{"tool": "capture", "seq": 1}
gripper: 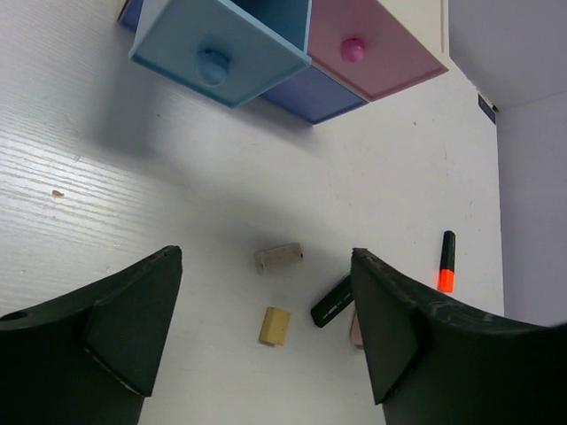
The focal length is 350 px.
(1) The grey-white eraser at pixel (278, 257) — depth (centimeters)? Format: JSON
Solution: {"answer_cm": 34.7}
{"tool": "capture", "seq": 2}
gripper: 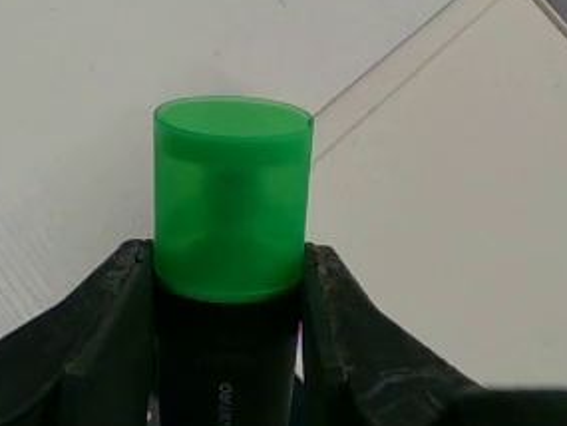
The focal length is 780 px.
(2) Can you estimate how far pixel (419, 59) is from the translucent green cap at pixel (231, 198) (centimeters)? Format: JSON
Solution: {"answer_cm": 13.7}
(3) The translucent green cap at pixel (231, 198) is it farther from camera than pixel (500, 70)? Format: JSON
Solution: {"answer": false}
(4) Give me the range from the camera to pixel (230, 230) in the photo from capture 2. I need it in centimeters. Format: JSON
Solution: {"answer_cm": 12.9}
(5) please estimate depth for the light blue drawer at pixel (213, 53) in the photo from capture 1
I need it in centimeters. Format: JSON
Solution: {"answer_cm": 18.5}
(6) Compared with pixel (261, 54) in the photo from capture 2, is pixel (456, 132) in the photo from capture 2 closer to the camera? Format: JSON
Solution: {"answer": true}
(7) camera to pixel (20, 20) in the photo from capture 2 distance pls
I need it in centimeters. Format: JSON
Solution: {"answer_cm": 36.8}
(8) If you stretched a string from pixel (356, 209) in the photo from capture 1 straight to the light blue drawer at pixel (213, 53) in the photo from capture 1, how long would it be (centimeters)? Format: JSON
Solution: {"answer_cm": 30.9}
